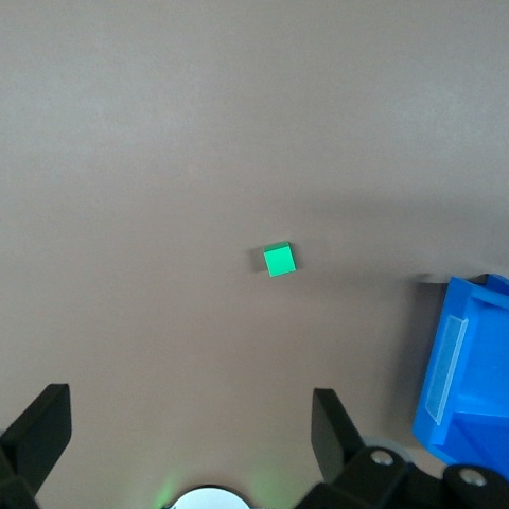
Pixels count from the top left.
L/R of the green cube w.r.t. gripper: Right.
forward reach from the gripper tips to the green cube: 15.1 inches.
